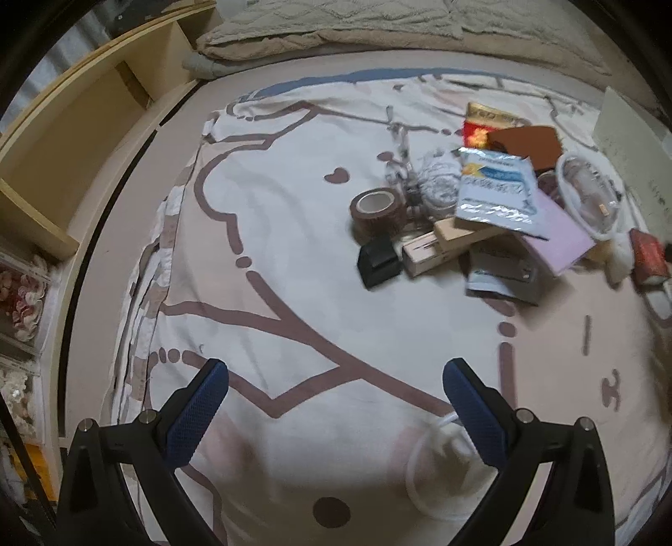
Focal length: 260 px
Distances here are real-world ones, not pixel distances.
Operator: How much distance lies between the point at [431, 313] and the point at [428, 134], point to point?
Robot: About 20.7 centimeters
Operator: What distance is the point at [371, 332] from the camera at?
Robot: About 16.7 centimeters
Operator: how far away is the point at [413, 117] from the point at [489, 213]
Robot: About 20.0 centimeters
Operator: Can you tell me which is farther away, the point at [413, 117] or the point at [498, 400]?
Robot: The point at [413, 117]
